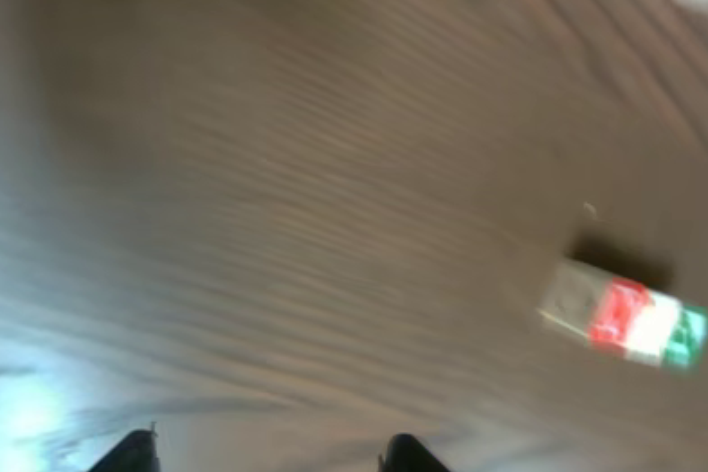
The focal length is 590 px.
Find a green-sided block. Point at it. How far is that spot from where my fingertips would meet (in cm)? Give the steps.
Where the fingertips would meet: pixel (264, 463), depth ≈ 9.5 cm
Green-sided block: pixel (692, 328), depth ≈ 29.9 cm
Ahead = object depth - fingertip depth = 29.9 - 9.5 = 20.4 cm
Right of the fingertips ≈ 21.9 cm
Down from the fingertips ≈ 0.3 cm
Straight-line distance = sqrt(ahead^2 + right^2 + down^2) = sqrt(20.4^2 + 21.9^2 + 0.3^2) = 29.9 cm
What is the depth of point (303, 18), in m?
0.205
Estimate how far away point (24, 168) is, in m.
0.187
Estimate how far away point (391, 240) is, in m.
0.249
